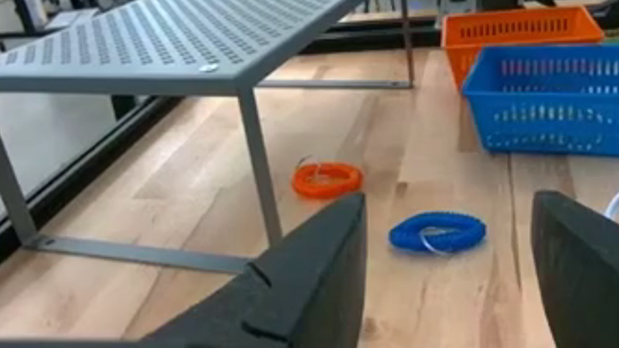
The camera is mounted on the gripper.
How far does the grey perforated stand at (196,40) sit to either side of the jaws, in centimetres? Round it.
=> left by 14
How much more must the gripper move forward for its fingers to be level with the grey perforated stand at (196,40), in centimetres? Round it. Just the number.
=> 29
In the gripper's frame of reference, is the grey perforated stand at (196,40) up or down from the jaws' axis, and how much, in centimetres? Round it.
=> down by 4
